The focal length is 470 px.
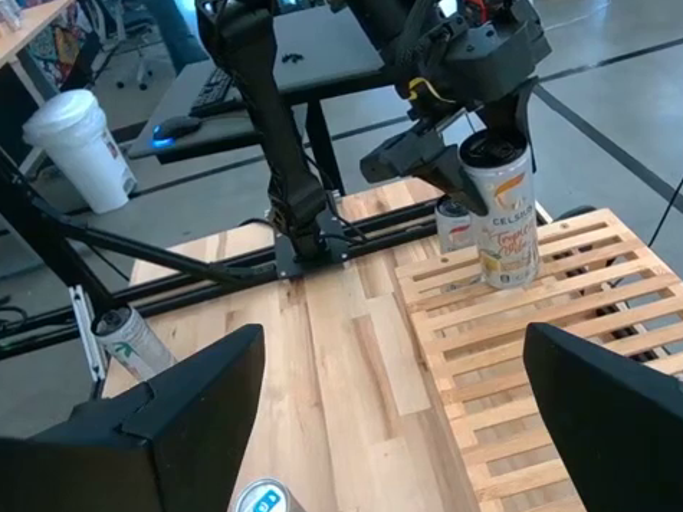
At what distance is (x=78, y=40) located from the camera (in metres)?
4.338

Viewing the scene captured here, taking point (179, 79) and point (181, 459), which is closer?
point (181, 459)

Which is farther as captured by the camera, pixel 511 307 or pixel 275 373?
pixel 275 373

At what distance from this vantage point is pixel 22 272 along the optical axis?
259.5 cm

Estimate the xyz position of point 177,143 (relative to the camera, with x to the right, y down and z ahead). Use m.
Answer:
(-0.406, -0.280, 1.163)

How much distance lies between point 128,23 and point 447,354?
5593 mm

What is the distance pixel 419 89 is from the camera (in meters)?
0.358

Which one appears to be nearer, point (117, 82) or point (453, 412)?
point (453, 412)

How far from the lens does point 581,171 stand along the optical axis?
215.0 centimetres

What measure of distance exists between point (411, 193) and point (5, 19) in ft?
9.057

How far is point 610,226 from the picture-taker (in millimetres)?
495

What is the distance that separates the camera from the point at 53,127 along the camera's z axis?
2.495 m

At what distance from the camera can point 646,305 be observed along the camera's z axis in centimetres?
41.2

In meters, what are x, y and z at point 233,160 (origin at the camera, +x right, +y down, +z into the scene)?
(-0.683, -0.608, 2.974)

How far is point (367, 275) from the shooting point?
0.765 m

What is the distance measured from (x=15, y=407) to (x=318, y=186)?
6.045 ft

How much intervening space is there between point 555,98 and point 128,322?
279.8 centimetres

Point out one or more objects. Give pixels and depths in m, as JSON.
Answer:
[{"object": "pale can", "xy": [501, 215], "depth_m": 0.392}]
